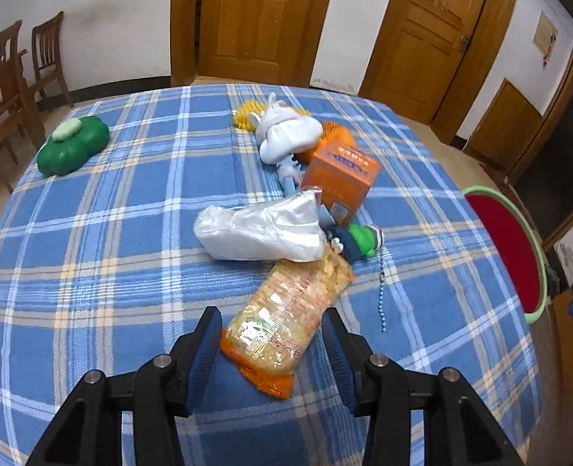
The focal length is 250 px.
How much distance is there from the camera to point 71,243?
0.141m

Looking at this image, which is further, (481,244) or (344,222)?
(481,244)

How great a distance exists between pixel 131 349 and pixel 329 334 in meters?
0.111

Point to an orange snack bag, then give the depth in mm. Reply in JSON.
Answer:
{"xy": [288, 311], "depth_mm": 124}

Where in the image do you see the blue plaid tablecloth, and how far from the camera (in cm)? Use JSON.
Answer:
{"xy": [115, 224], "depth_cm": 15.9}

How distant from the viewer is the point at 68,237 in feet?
0.471

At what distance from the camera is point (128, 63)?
124.5cm

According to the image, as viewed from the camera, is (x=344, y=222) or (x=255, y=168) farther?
(x=255, y=168)

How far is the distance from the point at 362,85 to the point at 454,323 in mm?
1802

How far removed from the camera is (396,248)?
19.0 centimetres

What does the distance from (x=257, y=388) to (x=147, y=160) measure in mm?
214

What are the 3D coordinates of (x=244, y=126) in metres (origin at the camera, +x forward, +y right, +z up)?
(0.255, -0.044, 0.117)

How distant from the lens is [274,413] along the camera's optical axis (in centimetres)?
10.7

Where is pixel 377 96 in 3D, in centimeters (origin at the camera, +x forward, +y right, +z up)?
(174.5, 75.5, 112.7)

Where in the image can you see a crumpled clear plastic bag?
(264,230)

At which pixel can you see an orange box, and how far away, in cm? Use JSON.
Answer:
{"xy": [341, 179], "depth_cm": 16.1}

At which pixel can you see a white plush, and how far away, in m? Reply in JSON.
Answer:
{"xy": [288, 132], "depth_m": 0.201}

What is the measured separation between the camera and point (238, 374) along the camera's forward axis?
0.386ft

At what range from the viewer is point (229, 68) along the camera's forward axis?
163.4cm

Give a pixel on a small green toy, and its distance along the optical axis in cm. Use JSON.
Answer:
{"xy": [363, 240], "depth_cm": 16.6}

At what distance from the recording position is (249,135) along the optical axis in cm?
25.0

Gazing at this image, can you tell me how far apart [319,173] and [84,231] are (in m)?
0.185

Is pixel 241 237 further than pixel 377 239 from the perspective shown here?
No
